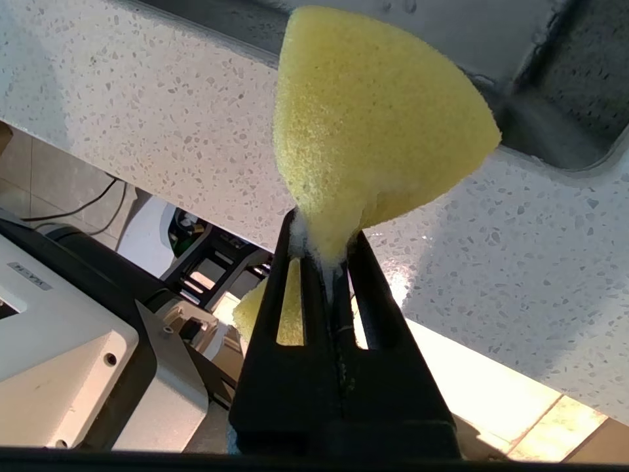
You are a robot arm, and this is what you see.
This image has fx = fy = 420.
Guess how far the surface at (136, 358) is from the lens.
33.7cm
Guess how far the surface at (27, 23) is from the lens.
23.7cm
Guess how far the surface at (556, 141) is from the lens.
23.4cm
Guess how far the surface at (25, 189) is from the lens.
142.2cm
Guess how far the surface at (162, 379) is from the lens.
32.4cm
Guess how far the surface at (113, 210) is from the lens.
135.7cm
